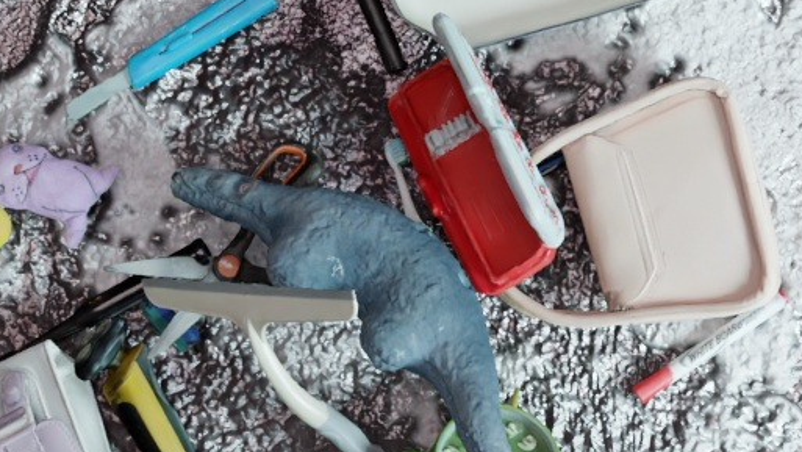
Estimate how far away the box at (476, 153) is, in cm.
113.1
